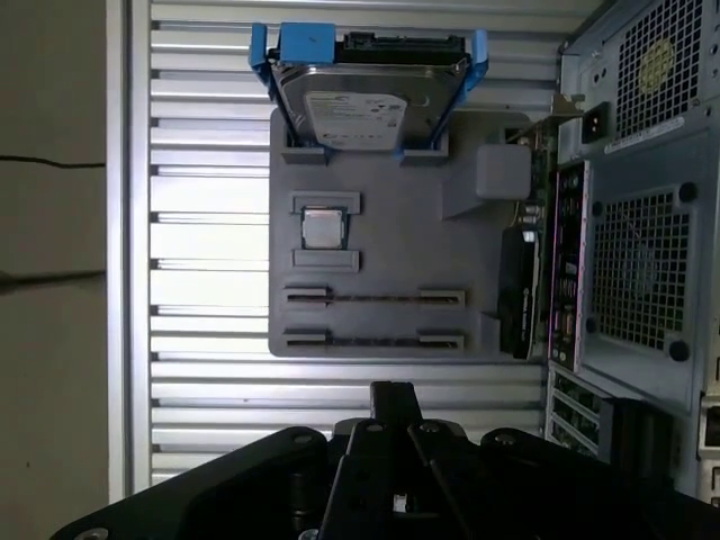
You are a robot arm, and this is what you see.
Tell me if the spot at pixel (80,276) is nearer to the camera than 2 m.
yes
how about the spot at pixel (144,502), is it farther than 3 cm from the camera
yes
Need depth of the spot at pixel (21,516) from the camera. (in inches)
around 47.0 in
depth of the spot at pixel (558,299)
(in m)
around 0.355 m
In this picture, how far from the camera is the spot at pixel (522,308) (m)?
around 0.302 m
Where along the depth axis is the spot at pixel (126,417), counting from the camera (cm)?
around 37.9 cm
